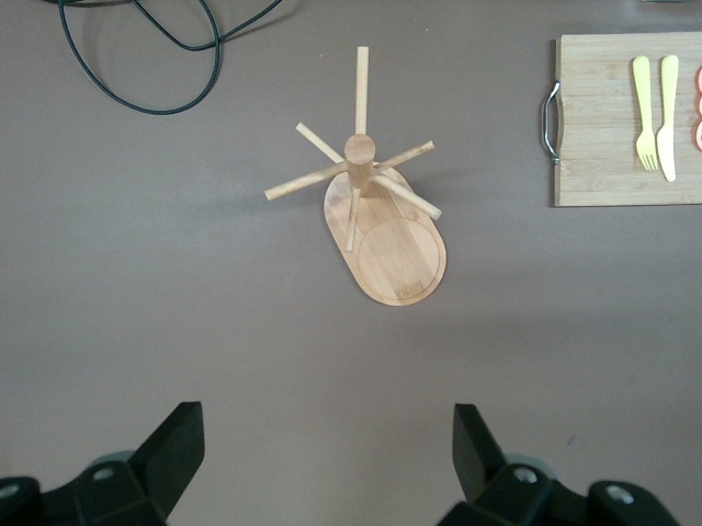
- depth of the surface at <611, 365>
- 0.644 metres
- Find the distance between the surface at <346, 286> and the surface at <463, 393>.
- 0.243 metres
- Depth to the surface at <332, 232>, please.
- 0.618 metres
